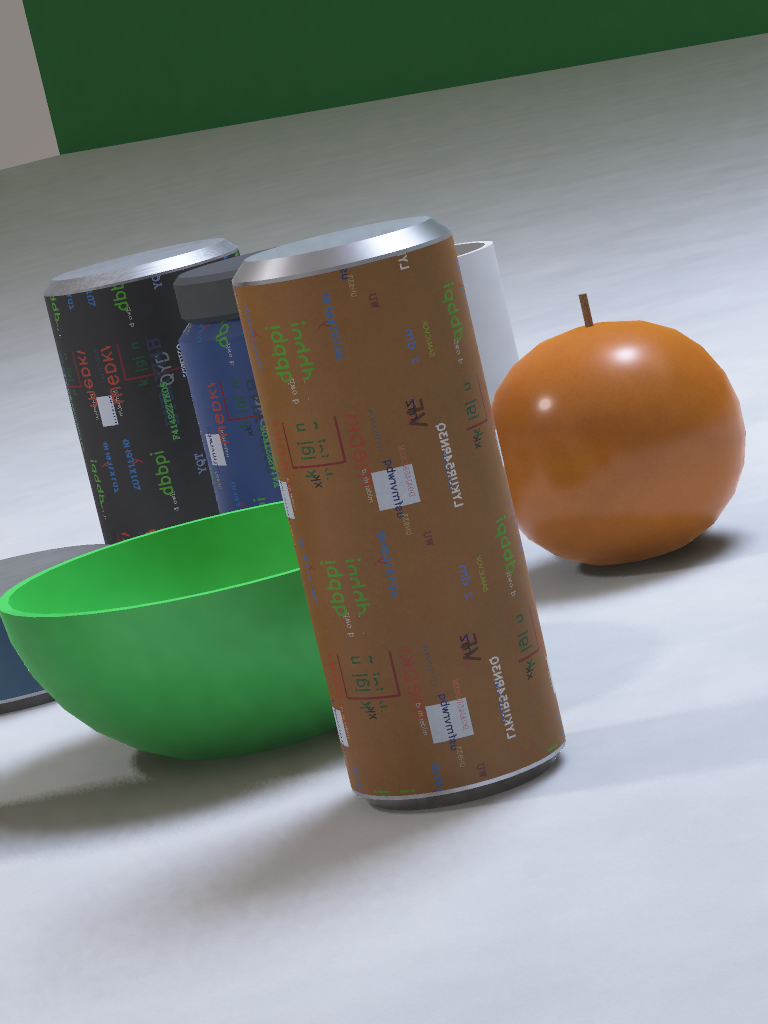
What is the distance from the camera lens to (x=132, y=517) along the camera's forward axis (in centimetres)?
117.6

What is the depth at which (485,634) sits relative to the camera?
2.455 feet

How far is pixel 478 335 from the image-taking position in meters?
1.147

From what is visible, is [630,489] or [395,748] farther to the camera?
[630,489]

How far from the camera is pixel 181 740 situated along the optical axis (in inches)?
33.16

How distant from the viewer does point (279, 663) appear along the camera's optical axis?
822mm

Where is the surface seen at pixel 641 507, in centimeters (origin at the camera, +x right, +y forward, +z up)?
(7.7, 95.6, 0.1)

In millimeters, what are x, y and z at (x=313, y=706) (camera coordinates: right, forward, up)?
(-18, 837, -51)

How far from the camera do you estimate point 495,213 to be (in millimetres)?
2406

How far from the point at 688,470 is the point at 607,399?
32 millimetres

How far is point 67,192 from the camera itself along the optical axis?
438.4 centimetres

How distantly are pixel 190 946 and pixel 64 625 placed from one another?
0.157 metres

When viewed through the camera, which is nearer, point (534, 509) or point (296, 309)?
point (296, 309)

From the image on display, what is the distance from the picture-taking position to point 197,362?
1.015 m

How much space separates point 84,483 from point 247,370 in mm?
461

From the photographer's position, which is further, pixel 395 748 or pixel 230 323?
pixel 230 323

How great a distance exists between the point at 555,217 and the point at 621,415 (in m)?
1.317

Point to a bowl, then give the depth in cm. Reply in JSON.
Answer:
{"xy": [181, 649], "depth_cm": 81.7}
